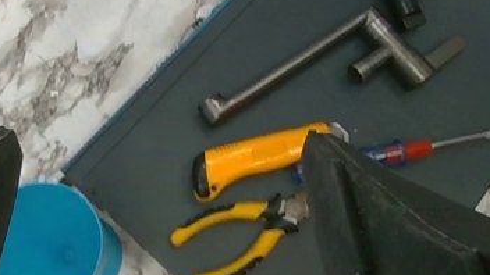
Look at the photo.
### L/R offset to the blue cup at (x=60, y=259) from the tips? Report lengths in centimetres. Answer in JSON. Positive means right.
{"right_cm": -9.2}

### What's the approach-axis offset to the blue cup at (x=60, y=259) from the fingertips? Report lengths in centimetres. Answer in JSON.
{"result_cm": 8.5}

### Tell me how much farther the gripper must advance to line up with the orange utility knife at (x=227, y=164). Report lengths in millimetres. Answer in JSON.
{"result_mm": 153}

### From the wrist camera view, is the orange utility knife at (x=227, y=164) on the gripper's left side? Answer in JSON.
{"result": false}

